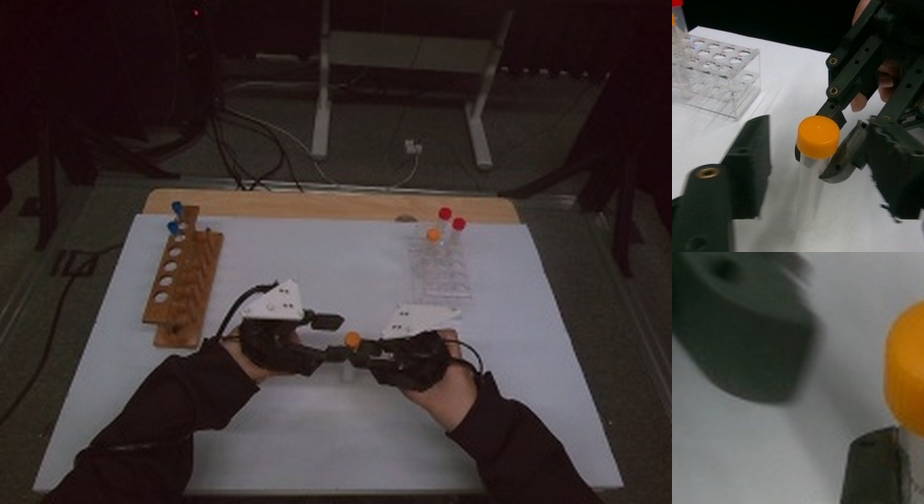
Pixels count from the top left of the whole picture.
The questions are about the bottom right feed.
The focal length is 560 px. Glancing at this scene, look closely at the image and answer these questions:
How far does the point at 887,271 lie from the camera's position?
322mm

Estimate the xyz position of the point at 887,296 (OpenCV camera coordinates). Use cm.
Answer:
(5.0, -4.4, 30.7)

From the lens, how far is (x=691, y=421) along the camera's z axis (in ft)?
0.889

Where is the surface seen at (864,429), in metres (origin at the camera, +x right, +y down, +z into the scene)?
(0.030, 0.023, 0.250)

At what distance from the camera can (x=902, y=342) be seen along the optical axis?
2.51 inches

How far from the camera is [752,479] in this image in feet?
0.794

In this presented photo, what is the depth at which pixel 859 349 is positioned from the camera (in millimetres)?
284

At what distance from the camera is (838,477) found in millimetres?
235

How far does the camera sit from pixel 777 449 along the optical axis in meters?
0.250

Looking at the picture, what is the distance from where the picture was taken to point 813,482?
0.235 meters

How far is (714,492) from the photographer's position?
241mm
